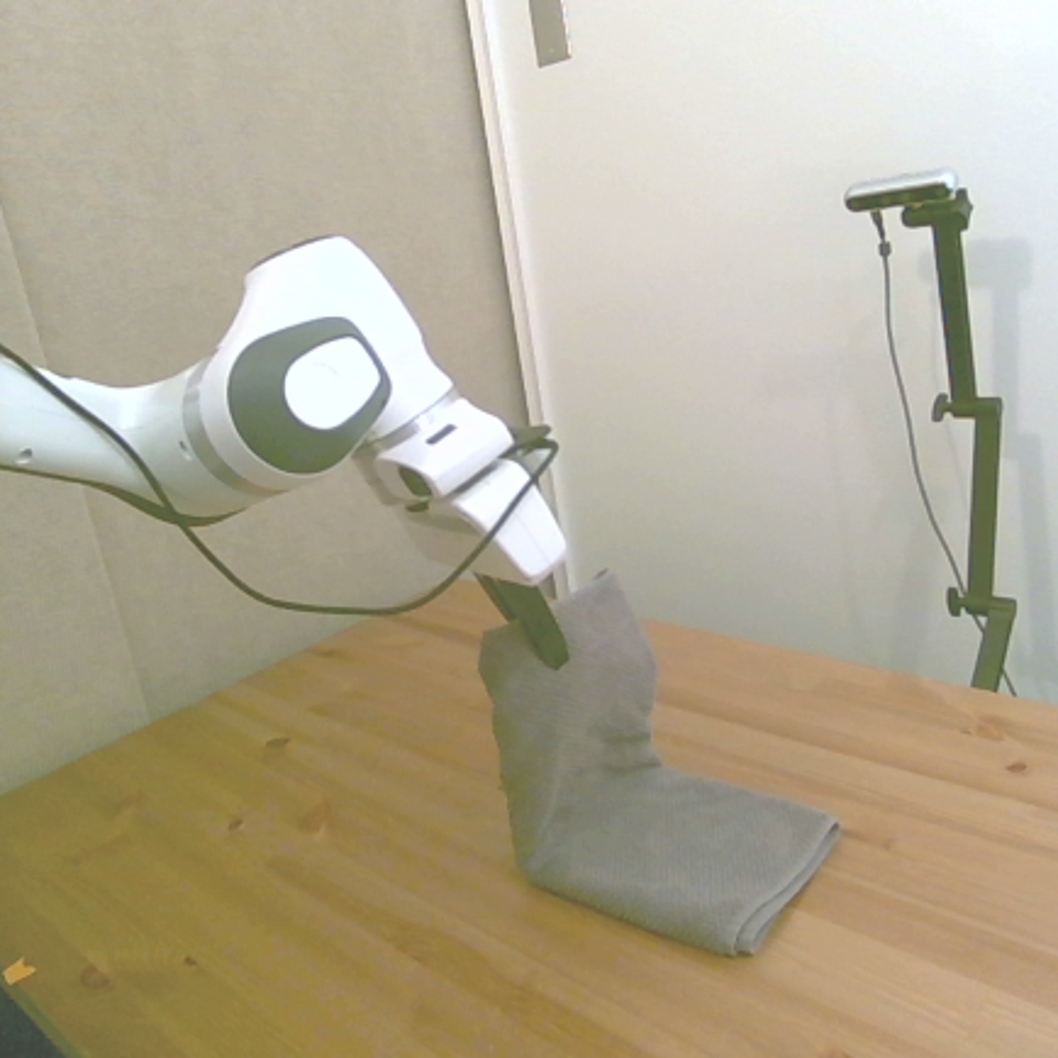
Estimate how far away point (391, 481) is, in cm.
64.3
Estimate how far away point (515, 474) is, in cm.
61.9
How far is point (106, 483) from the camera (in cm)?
60.1
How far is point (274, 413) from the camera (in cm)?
54.1
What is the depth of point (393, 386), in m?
0.626
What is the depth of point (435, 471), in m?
0.600
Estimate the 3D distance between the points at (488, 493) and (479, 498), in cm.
0.7
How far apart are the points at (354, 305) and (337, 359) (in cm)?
5.6
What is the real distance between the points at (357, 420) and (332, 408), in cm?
1.7
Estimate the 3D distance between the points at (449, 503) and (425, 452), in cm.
3.6
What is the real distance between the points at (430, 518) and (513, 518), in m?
0.126
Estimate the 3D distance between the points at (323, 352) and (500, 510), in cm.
14.4
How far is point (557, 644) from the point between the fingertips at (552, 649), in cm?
1.0
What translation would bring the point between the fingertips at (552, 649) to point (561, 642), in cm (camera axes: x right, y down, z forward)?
0.8, -0.6, -0.5
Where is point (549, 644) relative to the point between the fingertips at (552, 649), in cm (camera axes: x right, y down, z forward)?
-0.1, -0.6, -1.1
